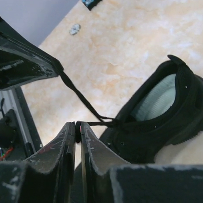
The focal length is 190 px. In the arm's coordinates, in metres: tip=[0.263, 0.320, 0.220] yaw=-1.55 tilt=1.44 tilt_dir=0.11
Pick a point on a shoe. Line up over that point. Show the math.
Shoe: at (167, 111)
Going straight down, the gripper lands at: (152, 169)
Gap right in the image ≈ 0.054 m
Gap up in the image ≈ 0.047 m
Image right, in the arm's axes = (cos(yaw), sin(yaw)) = (cos(-1.55), sin(-1.55)) = (0.021, -1.000)
Image up, in the arm's axes = (-sin(yaw), cos(yaw)) = (1.000, 0.021)
Move = gap right × image right + gap up × image up = 0.054 × (0.021, -1.000) + 0.047 × (1.000, 0.021) = (0.048, -0.053) m
New position = tip + move = (0.263, 0.320) + (0.048, -0.053) = (0.311, 0.267) m
Length of the move = √(0.048² + (-0.053)²) = 0.072 m
Lined up before the move (within 0.02 m)? 0.072 ≥ 0.02, so no
